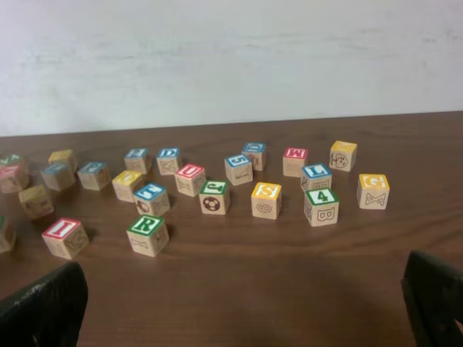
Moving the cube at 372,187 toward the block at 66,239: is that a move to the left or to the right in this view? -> left
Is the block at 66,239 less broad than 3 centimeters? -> No.
